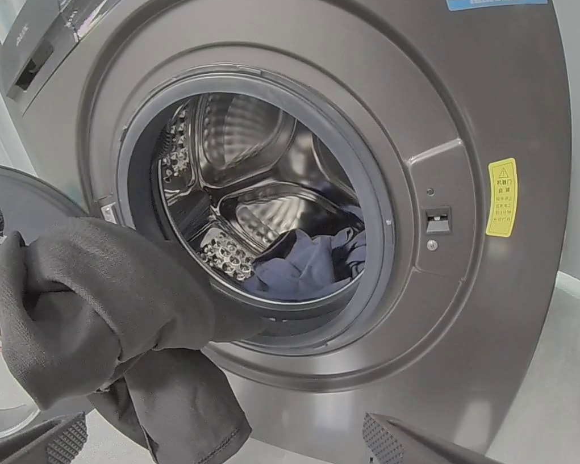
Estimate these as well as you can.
1. Of the two, the surface at [136, 222] and the surface at [400, 128], which one is farther back?
The surface at [136, 222]
2. What is the depth value of the surface at [334, 134] in mm? Roughly is fine.
Roughly 215mm
3. camera to the surface at [338, 34] distance pls
Give it in mm. Roughly is fine.
Roughly 186mm
